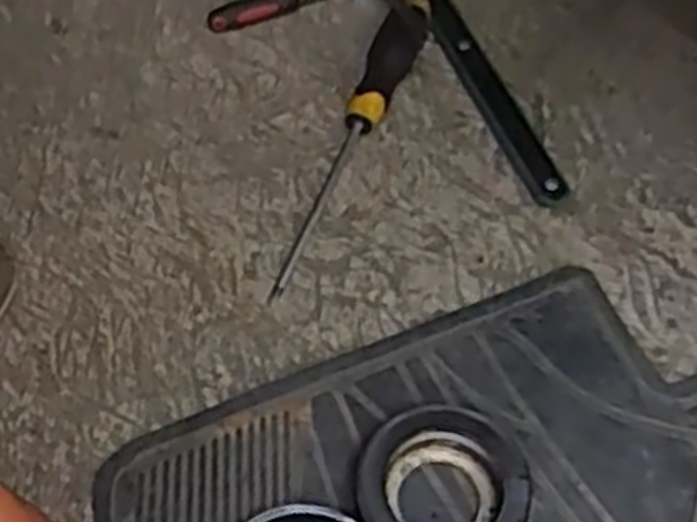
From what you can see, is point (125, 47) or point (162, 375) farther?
point (125, 47)

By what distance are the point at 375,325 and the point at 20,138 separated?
0.907ft

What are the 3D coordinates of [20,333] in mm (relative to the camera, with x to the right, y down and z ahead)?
(-201, 44, 647)

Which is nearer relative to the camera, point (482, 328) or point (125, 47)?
point (482, 328)

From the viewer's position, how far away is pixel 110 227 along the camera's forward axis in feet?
2.29

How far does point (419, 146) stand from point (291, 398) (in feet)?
0.70

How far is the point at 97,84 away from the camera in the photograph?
755 millimetres

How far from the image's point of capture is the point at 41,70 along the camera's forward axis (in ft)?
2.48

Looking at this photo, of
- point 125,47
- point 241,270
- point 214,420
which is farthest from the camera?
point 125,47

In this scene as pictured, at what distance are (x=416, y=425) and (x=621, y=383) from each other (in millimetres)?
141

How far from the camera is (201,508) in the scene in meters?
0.60

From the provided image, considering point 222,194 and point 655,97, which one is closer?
point 222,194

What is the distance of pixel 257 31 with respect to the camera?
79.1 centimetres

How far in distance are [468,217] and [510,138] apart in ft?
0.25

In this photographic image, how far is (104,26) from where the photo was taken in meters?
0.79

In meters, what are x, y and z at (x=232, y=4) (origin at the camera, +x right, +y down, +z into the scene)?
(-0.086, -0.188, 0.785)

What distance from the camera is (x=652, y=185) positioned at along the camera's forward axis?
739 mm

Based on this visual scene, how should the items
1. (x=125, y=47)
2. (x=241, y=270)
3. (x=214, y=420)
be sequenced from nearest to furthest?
(x=214, y=420) → (x=241, y=270) → (x=125, y=47)

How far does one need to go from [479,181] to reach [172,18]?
0.853ft

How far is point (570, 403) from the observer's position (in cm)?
65.6

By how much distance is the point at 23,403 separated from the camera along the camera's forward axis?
2.039 ft

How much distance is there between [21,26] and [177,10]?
0.12m

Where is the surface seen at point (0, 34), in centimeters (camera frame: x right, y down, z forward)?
(-25.3, -16.5, 77.0)
